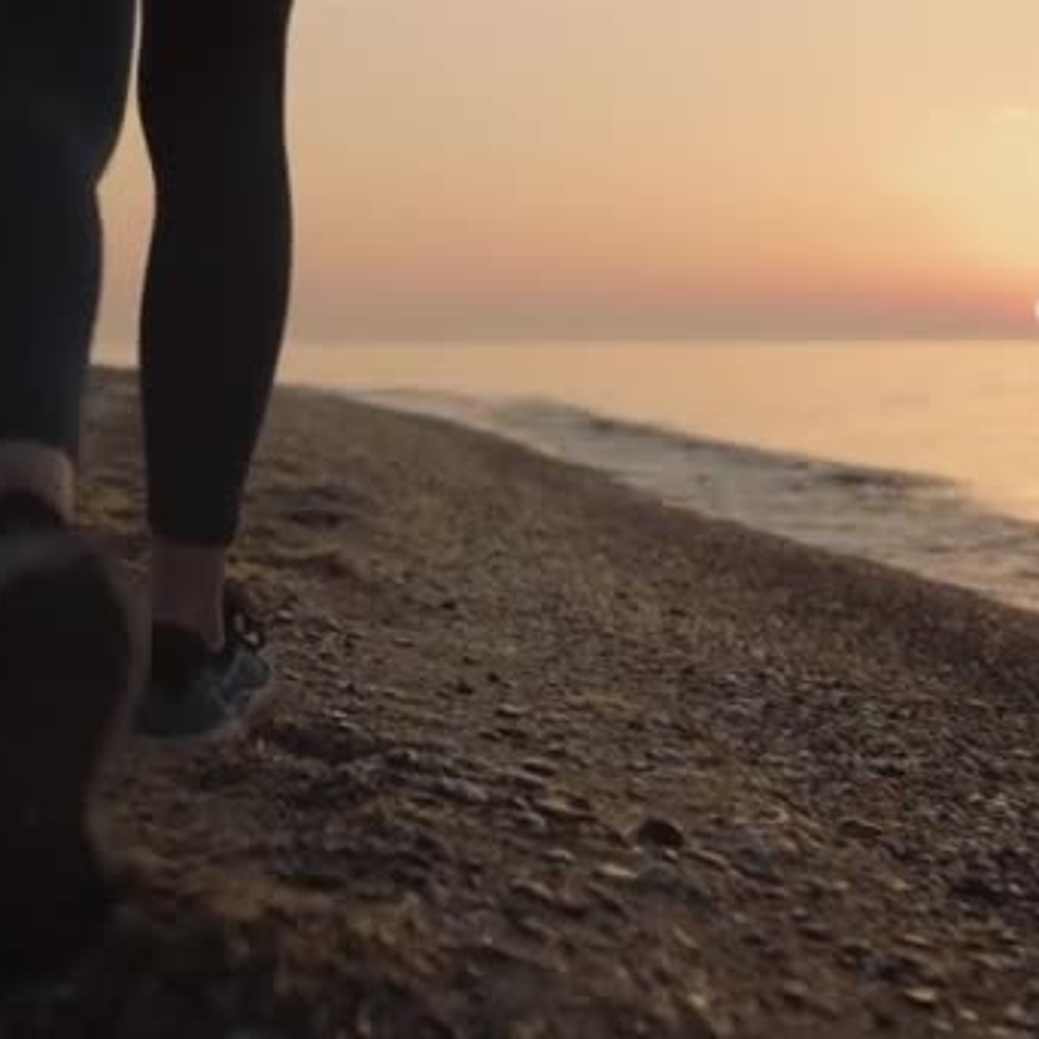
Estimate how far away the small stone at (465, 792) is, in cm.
167.1
